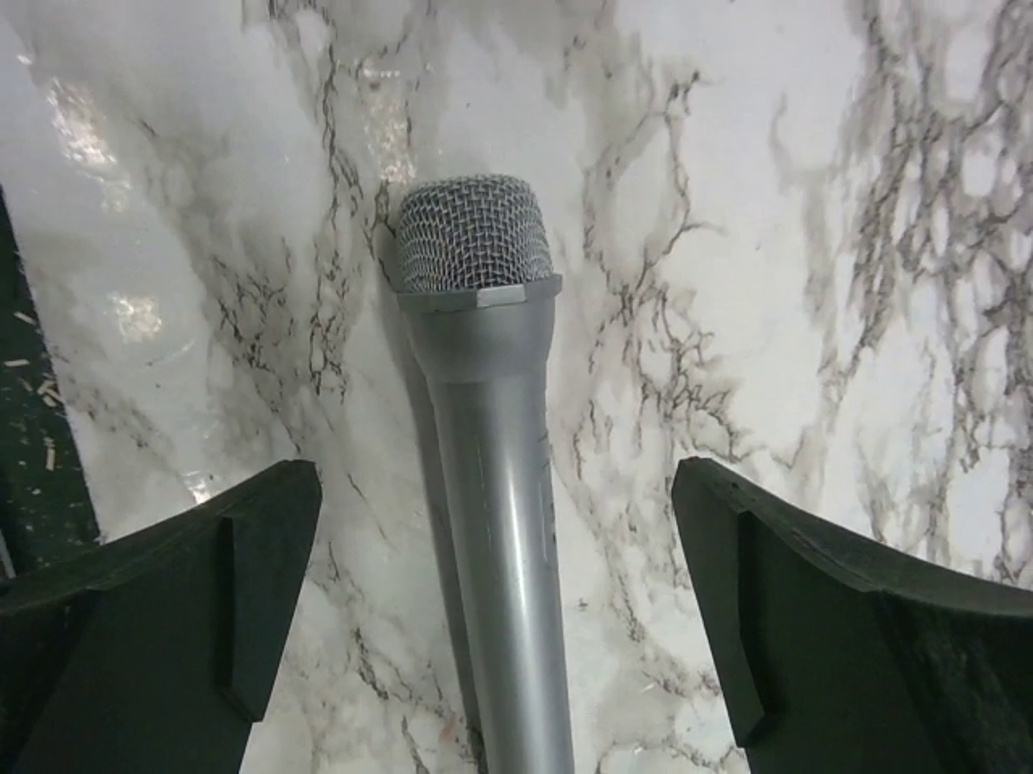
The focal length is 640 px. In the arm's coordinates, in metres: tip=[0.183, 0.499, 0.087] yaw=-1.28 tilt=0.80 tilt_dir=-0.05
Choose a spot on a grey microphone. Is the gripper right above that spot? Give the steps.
Grey microphone: pixel (478, 289)
Where the gripper would land: (457, 442)
Gap right in the picture ≈ 0.003 m
Gap up in the picture ≈ 0.044 m
Picture right, in the arm's axes = (cos(yaw), sin(yaw)) = (cos(-1.28), sin(-1.28)) = (0.287, -0.958)
Picture up, in the arm's axes = (-sin(yaw), cos(yaw)) = (0.958, 0.287)
Move = gap right × picture right + gap up × picture up = 0.003 × (0.287, -0.958) + 0.044 × (0.958, 0.287) = (0.043, 0.010) m
Target = tip + move = (0.183, 0.499) + (0.043, 0.010) = (0.226, 0.509) m
Length of the move = √(0.043² + 0.010²) = 0.044 m
Lined up (within 0.02 m)? 0.044 ≥ 0.02, so no
